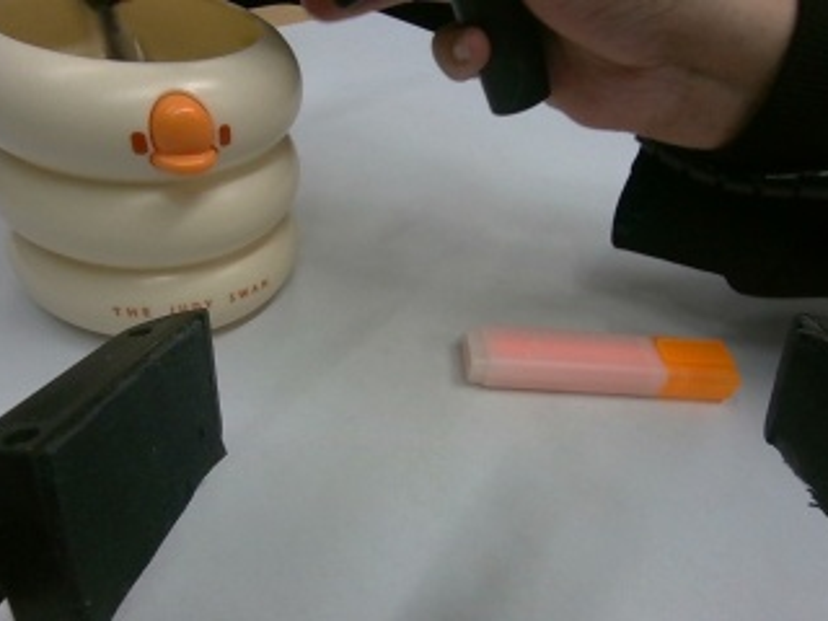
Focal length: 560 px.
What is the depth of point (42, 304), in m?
0.196
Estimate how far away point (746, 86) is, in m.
0.179
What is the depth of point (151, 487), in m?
0.072
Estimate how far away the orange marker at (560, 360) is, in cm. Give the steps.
Real size ≈ 11.4 cm
Edges: (463, 355), (734, 371)
Apparent size = √((734 - 463)² + (371 - 355)²) = 271 px
Depth = focal length × real size / apparent size = 560 × 11.4 / 271 = 23.6 cm
